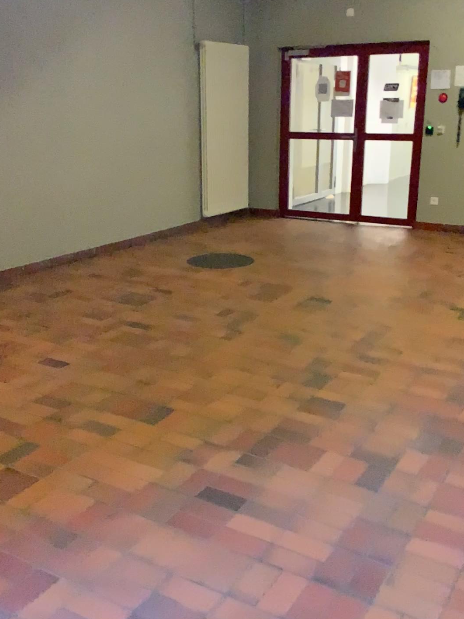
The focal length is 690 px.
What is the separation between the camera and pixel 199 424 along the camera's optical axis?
3.37 meters

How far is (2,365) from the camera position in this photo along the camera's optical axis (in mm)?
4090

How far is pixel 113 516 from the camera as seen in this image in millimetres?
2635

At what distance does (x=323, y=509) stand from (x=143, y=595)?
0.79m

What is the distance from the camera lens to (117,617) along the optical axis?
6.96 feet

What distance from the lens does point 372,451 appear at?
3.13 meters

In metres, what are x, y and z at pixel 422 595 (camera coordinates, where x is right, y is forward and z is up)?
(0.60, 2.22, -0.91)

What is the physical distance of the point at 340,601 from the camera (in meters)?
2.19

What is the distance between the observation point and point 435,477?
2904 mm

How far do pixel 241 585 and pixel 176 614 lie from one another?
241 mm

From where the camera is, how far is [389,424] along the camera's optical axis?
3374 millimetres

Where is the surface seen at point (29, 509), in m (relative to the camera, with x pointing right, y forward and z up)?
(-0.77, 2.67, -0.77)

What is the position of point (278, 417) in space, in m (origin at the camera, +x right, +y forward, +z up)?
(0.23, 3.45, -0.54)

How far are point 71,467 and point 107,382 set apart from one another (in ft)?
3.04

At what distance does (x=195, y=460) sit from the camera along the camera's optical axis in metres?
3.04
